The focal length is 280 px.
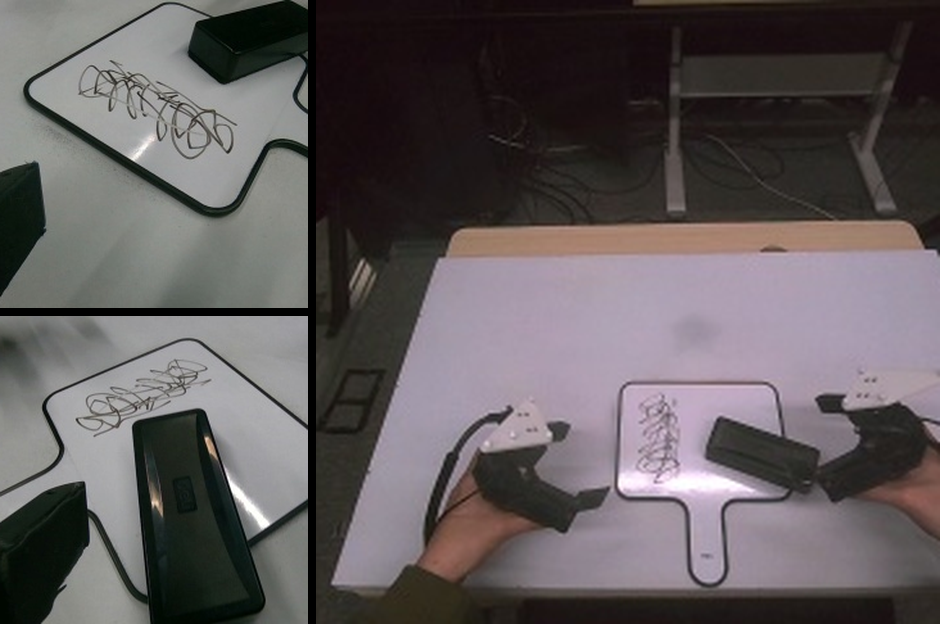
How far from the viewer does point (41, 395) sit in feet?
0.89

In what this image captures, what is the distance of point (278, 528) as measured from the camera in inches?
6.16

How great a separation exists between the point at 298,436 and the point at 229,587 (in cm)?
12.6

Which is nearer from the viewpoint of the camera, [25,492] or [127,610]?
[127,610]

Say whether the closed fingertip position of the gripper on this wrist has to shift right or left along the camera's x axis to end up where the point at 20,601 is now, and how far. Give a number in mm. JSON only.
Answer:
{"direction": "left", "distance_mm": 52}

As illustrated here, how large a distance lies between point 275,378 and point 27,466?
21.4cm

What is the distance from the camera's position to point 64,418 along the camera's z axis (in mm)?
243

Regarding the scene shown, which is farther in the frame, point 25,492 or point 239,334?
point 239,334

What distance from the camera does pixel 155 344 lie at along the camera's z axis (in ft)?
0.95

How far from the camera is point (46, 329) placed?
13.59 inches

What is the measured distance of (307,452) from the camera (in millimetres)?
179

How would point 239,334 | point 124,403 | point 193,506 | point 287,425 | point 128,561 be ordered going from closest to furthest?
point 193,506, point 128,561, point 287,425, point 124,403, point 239,334

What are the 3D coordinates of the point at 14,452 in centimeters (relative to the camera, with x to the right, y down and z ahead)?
(-10.7, -1.4, 23.4)

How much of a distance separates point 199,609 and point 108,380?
0.21m

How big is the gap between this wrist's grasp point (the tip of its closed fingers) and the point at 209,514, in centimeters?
3.1

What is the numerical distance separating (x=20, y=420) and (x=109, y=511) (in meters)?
0.13

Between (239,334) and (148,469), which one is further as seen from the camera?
(239,334)

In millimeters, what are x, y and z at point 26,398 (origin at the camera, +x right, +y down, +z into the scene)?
(-115, -65, 273)

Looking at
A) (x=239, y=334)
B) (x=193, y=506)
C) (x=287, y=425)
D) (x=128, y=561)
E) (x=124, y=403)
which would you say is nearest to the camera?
(x=193, y=506)

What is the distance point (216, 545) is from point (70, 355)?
0.26 metres

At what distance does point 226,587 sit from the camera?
0.12 meters

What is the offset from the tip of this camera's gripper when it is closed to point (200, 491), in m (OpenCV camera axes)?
(0.001, 0.005, 0.035)

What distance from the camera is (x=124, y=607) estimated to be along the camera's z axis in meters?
0.15

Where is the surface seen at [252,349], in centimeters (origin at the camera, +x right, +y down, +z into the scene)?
(9.6, -11.7, 26.0)

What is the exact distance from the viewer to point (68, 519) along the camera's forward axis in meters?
0.08

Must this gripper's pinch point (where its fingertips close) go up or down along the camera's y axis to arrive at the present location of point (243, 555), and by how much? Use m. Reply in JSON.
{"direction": "down", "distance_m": 0.032}
